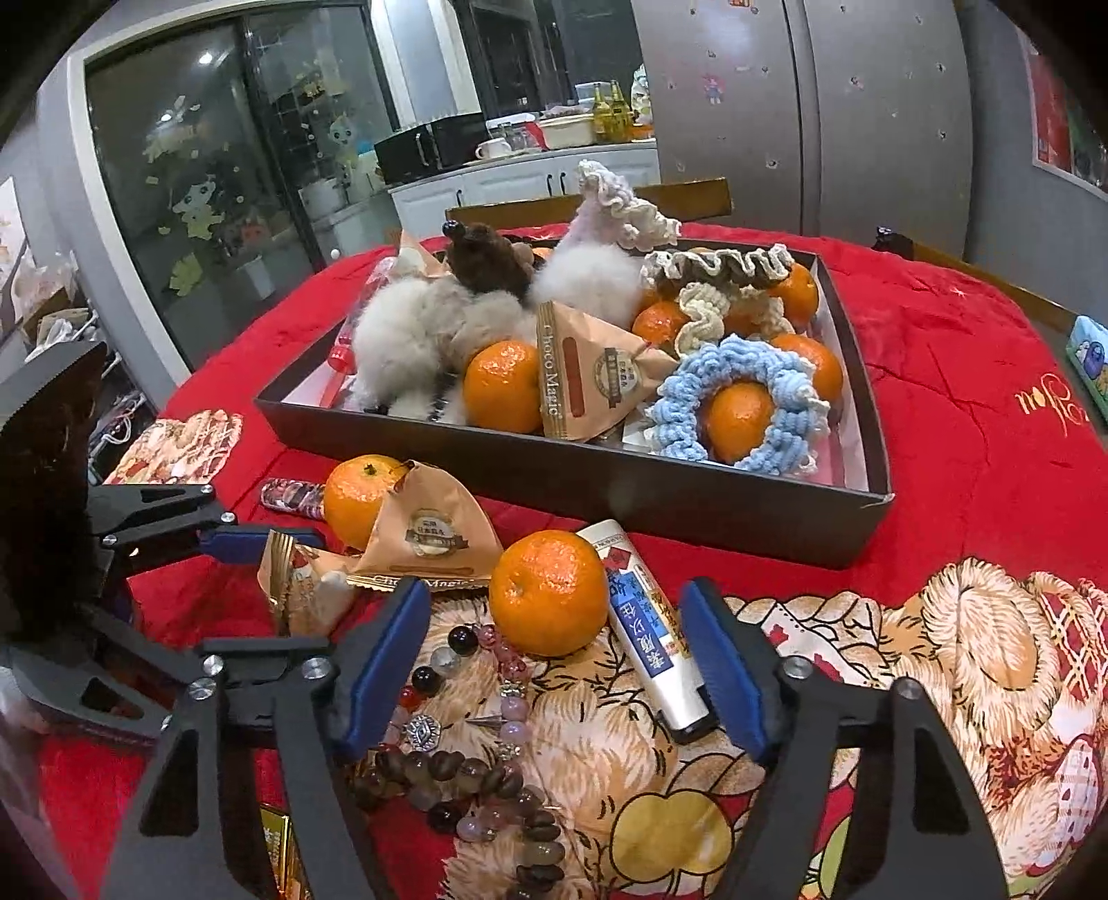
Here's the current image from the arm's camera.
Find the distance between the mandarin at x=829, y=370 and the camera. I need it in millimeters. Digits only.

146

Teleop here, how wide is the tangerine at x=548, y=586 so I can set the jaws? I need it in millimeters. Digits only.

35

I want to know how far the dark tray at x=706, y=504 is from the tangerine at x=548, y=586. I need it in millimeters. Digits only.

55

